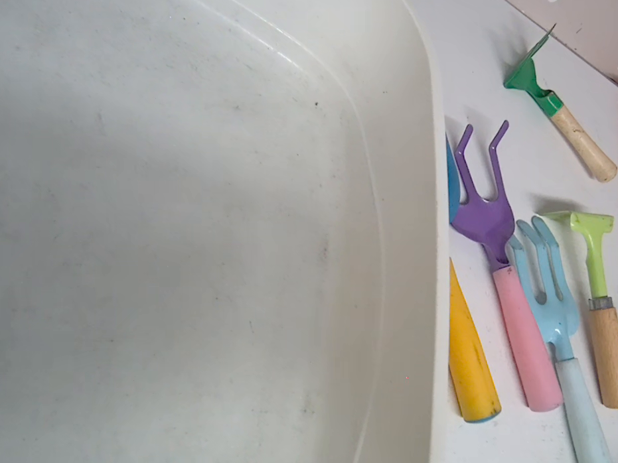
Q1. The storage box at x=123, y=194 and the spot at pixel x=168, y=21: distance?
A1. Around 100 millimetres.

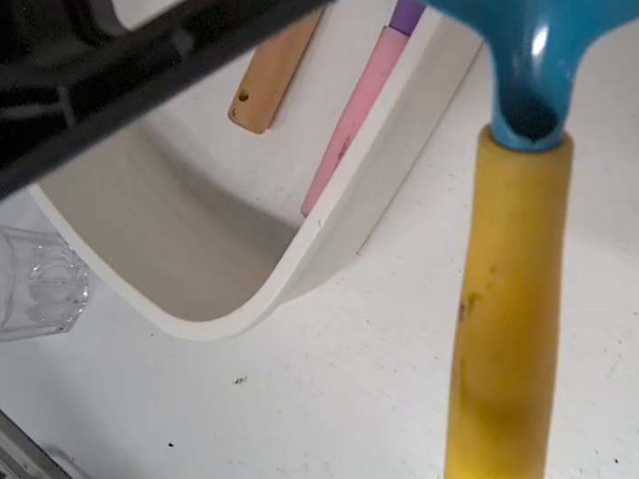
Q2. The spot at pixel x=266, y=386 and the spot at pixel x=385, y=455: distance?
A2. Around 81 millimetres.

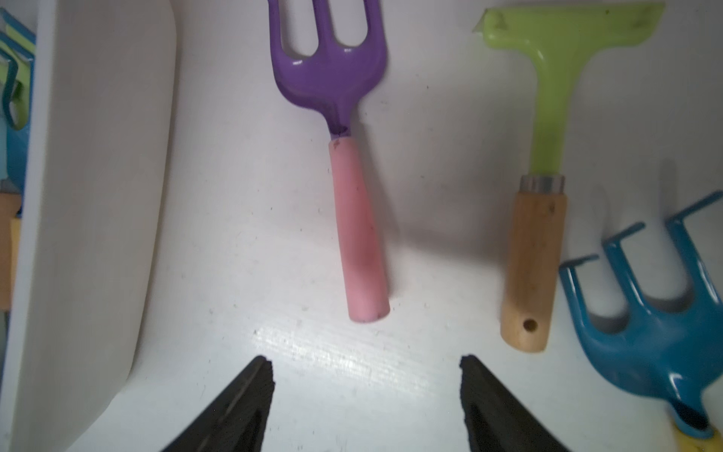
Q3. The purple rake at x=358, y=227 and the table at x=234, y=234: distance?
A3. Around 92 millimetres.

